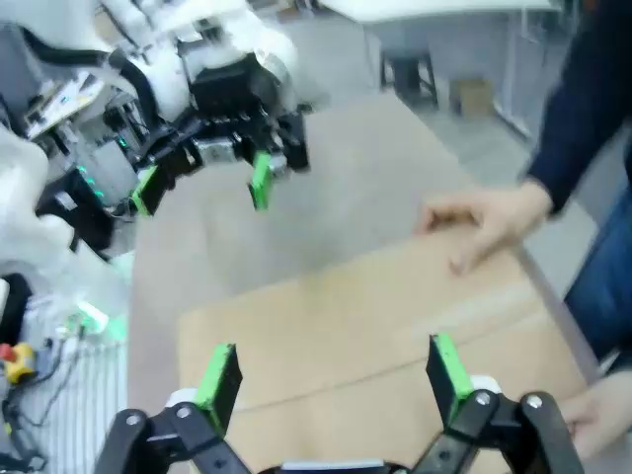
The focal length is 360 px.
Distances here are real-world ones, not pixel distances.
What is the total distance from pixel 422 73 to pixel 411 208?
77.06 inches

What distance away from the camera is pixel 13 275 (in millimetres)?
1020

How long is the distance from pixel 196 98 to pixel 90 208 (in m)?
1.857

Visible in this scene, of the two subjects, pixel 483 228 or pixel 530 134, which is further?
pixel 530 134

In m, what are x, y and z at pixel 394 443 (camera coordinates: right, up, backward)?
(0.060, -0.153, -0.242)

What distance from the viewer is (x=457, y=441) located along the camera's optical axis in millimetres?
78

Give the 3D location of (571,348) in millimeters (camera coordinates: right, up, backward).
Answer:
(277, -112, -307)

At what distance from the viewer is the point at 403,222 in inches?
20.19

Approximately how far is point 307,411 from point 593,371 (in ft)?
1.030

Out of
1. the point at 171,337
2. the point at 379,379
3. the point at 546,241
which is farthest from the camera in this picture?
the point at 546,241

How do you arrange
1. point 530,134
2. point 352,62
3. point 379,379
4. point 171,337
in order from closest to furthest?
point 379,379
point 171,337
point 530,134
point 352,62

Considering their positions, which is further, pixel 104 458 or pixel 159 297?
pixel 159 297

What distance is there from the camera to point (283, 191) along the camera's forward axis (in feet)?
1.990

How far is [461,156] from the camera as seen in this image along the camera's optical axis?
5.926ft

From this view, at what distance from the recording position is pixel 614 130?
0.270 meters

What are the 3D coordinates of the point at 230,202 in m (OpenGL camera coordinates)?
(-0.153, 0.074, -0.618)

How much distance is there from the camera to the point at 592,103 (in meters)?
0.266

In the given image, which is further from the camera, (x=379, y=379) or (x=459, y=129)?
(x=459, y=129)

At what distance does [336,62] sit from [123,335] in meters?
2.862

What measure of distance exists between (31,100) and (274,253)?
12.968 ft

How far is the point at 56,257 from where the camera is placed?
0.536 metres

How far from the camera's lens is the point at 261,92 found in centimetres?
29.8

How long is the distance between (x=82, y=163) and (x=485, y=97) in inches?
98.67
